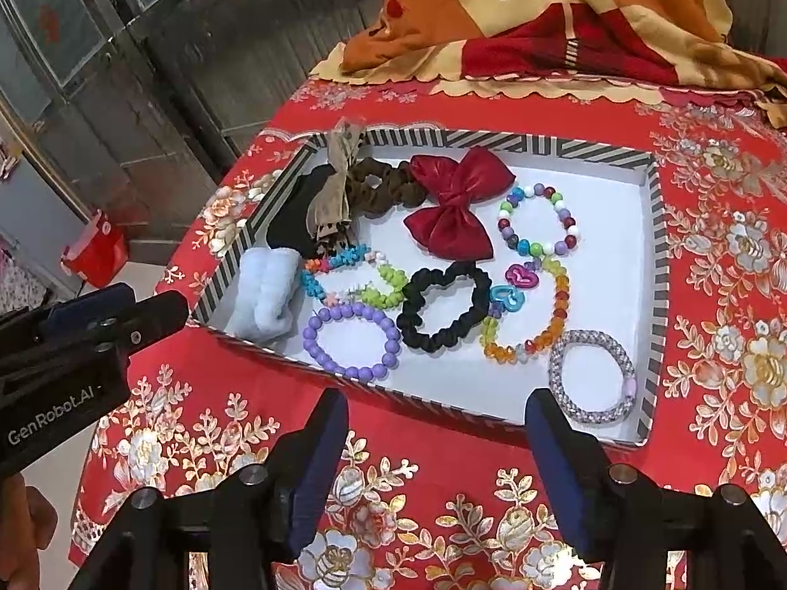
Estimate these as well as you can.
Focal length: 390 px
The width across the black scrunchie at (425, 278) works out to 6 cm.
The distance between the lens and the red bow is 29 cm.
